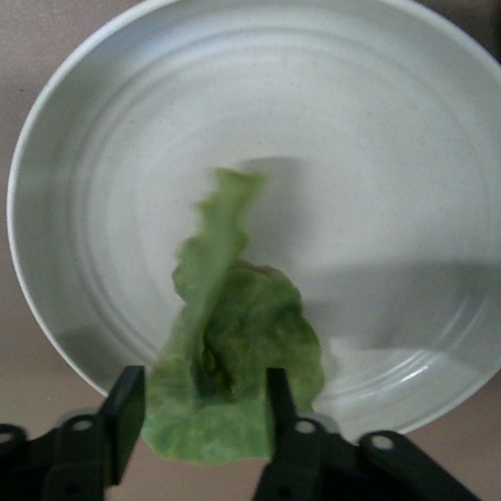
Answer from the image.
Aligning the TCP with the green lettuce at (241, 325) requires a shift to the right.
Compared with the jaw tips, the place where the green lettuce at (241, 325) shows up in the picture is higher.
